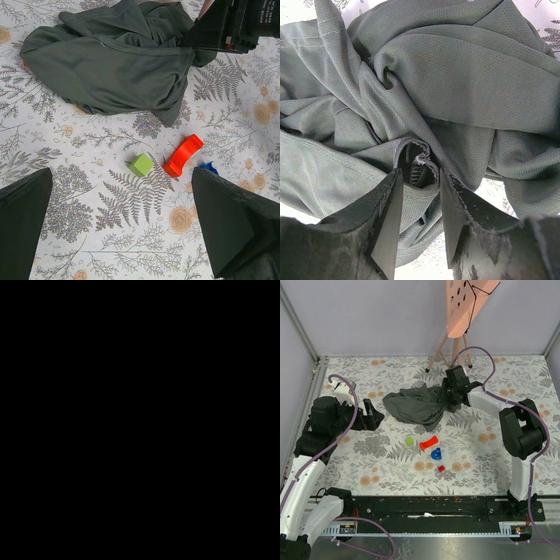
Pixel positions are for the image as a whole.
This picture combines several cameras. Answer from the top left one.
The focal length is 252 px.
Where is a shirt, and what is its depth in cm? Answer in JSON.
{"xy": [109, 64], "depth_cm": 37.7}
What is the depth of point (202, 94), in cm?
47.2
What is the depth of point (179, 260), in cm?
38.4
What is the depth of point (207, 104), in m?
0.471
